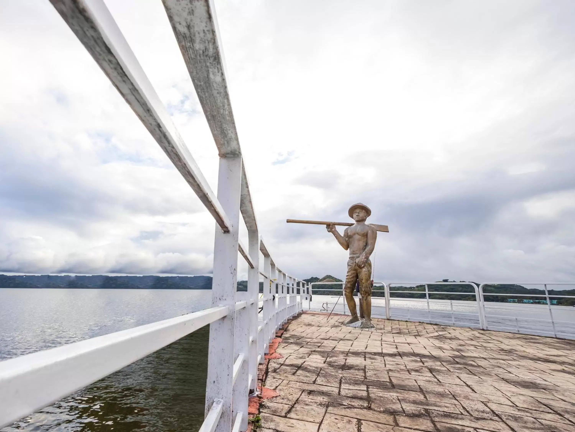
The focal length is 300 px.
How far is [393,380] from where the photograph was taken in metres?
2.71

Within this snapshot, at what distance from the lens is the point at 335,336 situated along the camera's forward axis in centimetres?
492

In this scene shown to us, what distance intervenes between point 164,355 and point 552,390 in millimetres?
6384

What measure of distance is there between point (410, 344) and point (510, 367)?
4.34ft

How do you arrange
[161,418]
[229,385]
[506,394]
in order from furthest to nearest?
[161,418], [506,394], [229,385]

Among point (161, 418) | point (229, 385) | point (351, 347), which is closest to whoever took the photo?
point (229, 385)

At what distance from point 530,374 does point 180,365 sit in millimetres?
5097

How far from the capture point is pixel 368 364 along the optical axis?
10.6 feet

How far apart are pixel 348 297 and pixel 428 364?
2950 millimetres

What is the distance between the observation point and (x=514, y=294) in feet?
17.8

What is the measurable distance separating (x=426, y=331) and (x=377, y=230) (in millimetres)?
2186

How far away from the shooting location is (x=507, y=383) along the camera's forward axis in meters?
2.73

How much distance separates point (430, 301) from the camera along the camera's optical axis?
6.92 m

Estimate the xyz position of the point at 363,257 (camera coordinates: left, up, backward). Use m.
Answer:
(-1.51, -0.82, -5.98)

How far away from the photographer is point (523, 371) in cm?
315

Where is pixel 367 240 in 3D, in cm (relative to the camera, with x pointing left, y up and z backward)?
(-162, -49, -612)

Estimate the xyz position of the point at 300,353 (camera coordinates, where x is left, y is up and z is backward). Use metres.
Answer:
(-0.16, -1.65, -3.63)

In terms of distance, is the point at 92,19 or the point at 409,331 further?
the point at 409,331

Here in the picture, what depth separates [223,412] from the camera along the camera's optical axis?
1.03 meters

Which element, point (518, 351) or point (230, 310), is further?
point (518, 351)

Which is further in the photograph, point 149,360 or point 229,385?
point 149,360

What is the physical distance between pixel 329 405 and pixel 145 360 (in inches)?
202

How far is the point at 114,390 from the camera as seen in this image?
13.3 ft
